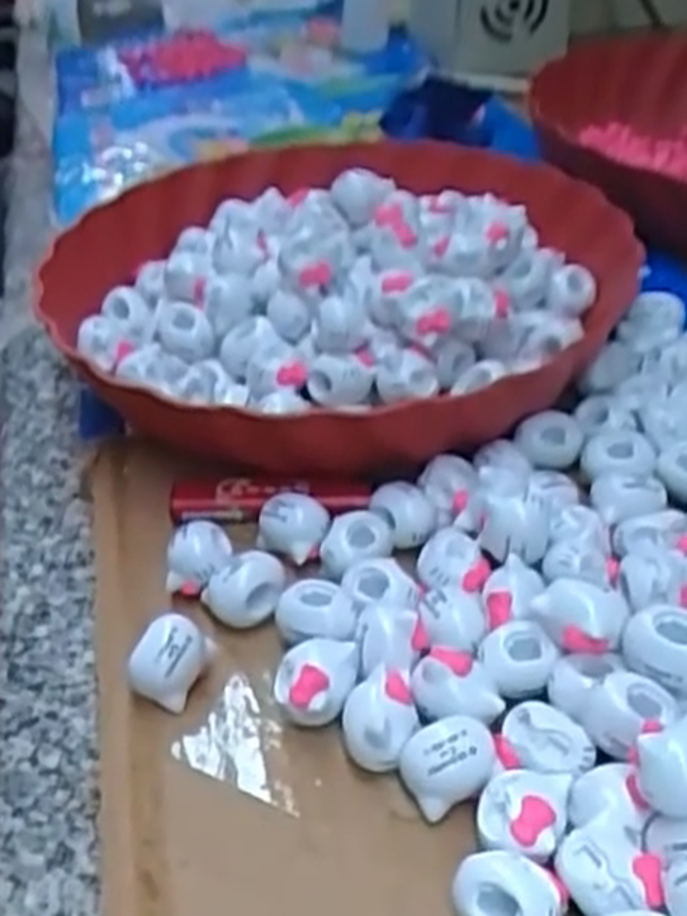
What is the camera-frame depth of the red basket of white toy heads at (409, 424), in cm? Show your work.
Opposite edges: (36, 291), (638, 291)
True size across the line of sight ≈ 25.4 cm
Size in the image = 638 - 36 = 602 px
Focal length ≈ 1100 px
Depth = focal length * true size / size in the image = 1100 * 25.4 / 602 = 46.4 cm
